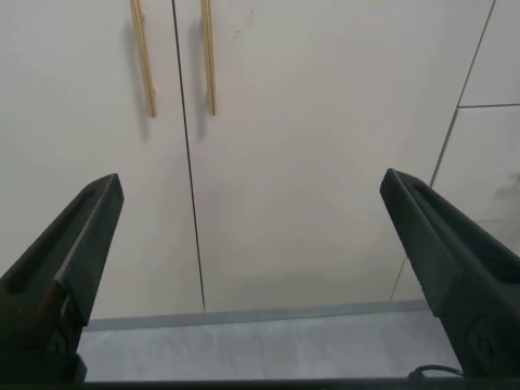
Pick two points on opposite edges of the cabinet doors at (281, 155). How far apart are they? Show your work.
Real span ~ 39.6 cm
Edges: (191, 155), (438, 155)
Span in the image = 438 - 191 = 247 px
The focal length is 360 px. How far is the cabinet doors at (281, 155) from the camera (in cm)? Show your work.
Distance from the camera = focal length * real span / span in the image = 360 * 39.6 / 247 = 57.7 cm
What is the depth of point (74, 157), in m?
0.519
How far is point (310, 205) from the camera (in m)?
0.601
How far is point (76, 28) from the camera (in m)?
0.424
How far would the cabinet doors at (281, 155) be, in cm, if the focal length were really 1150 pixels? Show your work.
Distance from the camera = focal length * real span / span in the image = 1150 * 39.6 / 247 = 184.4 cm
